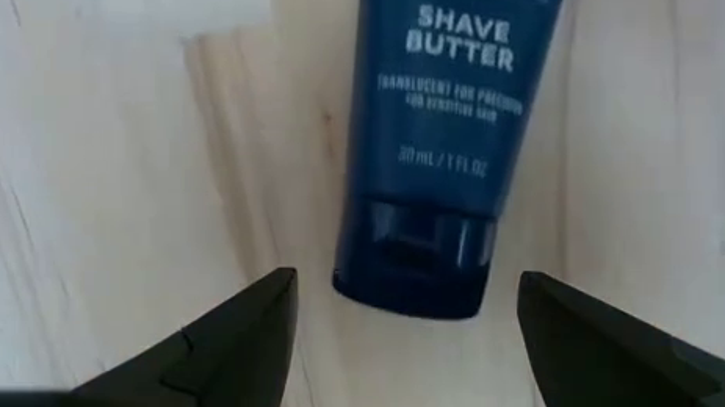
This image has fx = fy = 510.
What's the distance between the navy tube at (462,108) and the spot at (691,332)?
Answer: 79 mm
What's the depth of the spot at (577,390) in this frame?
Answer: 82 mm
Compare the spot at (605,334) with the spot at (628,151): which one is closer to the camera?
Answer: The spot at (605,334)
Report the depth value at the navy tube at (462,108).
Answer: 87 mm
is the spot at (396,351) closer than 160 mm to the camera
(Y/N)
Answer: Y
Tell me the distance from the camera to the spot at (597,190).
Answer: 111 mm
